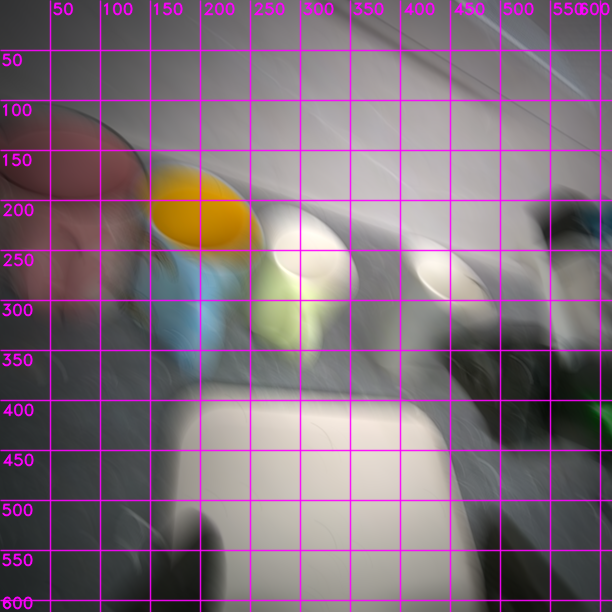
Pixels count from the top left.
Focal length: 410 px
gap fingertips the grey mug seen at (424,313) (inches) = 10.5
